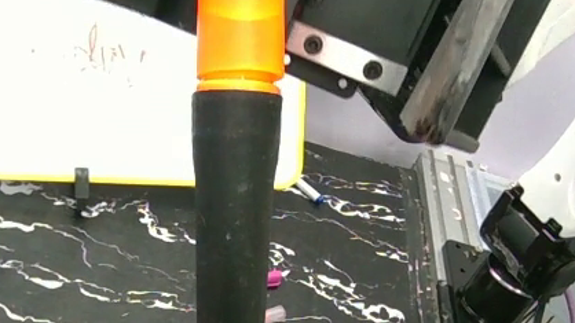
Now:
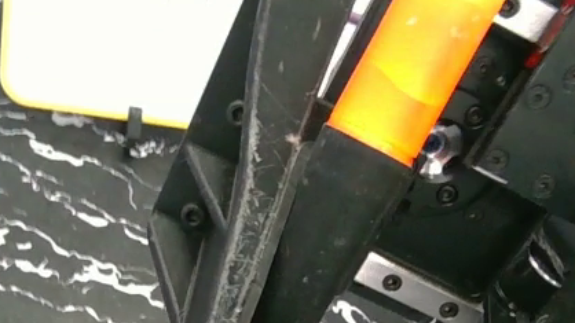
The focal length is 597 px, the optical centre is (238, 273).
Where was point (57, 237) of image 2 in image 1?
[10, 303]
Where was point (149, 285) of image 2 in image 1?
out of view
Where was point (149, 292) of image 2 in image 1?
out of view
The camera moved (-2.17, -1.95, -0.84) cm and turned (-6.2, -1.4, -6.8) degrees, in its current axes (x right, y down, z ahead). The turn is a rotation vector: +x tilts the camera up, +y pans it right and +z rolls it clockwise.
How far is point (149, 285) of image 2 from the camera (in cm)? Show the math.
Match in image 1: out of view, so can't triangulate
Estimated depth ≈ 49.6 cm
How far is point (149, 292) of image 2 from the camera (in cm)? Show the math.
Match in image 1: out of view, so can't triangulate
Estimated depth ≈ 49.2 cm
